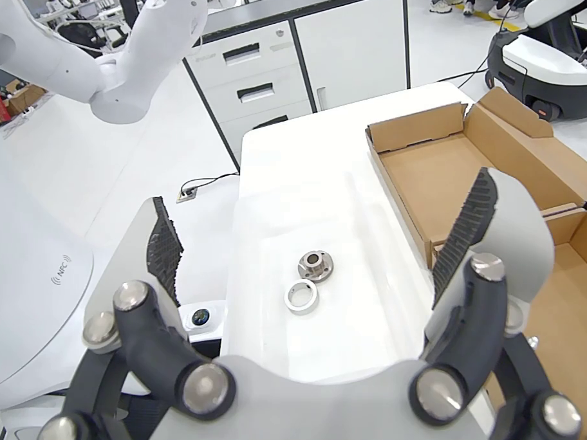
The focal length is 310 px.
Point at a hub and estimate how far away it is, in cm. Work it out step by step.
Pixel: (314, 262)
Endpoints: (300, 260), (331, 272)
Size in pixels = sqrt((331 - 300)^2 + (272 - 260)^2) = 33 px
Real size ≈ 5.1 cm
Depth = focal length * real size / size in pixels = 310 * 5.1 / 33 = 47.9 cm
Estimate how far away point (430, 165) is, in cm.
61.2
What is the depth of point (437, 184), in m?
0.567
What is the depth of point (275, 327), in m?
0.431
